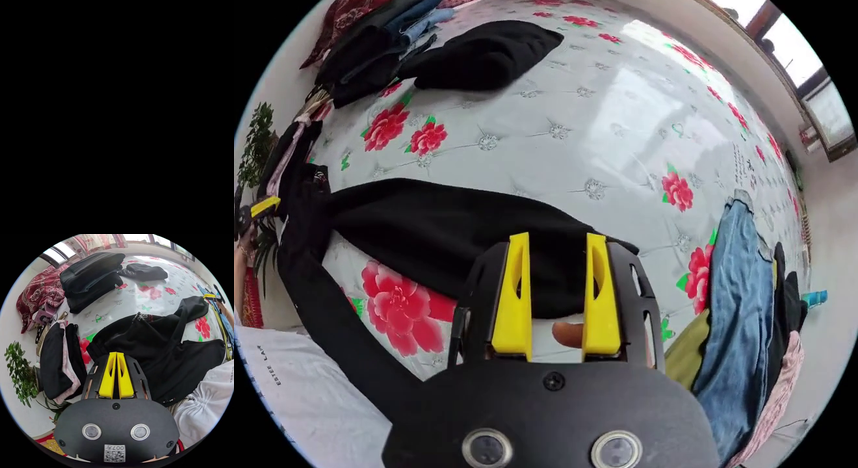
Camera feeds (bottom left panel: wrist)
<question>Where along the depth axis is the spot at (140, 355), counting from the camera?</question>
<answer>around 22.6 cm</answer>
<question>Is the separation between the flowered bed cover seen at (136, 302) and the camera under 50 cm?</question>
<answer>yes</answer>
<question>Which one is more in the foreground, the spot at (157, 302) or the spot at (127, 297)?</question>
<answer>the spot at (157, 302)</answer>
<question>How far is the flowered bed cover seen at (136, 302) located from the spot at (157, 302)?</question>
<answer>around 10.2 cm</answer>
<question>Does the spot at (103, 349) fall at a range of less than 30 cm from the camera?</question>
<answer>yes</answer>
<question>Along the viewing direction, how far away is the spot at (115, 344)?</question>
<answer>around 24.3 cm</answer>
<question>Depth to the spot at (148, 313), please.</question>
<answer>around 24.9 cm</answer>
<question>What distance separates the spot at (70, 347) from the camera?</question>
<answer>around 25.1 cm</answer>
